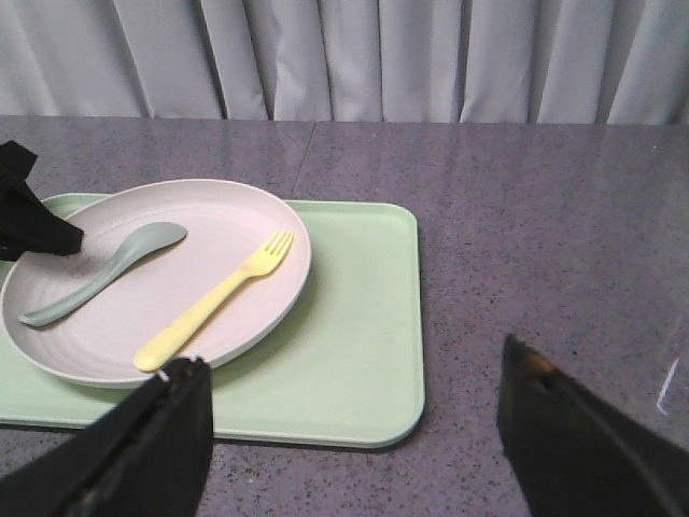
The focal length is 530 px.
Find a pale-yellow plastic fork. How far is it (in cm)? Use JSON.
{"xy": [154, 354], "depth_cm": 37.2}
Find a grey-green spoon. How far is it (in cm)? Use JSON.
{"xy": [154, 236], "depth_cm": 46.8}
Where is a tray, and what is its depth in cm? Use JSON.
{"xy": [334, 377], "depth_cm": 35.5}
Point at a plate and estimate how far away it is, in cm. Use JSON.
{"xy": [228, 218], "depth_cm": 49.8}
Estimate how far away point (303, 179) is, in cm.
59.8
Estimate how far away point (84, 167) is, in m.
0.63
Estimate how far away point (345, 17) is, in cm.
66.7
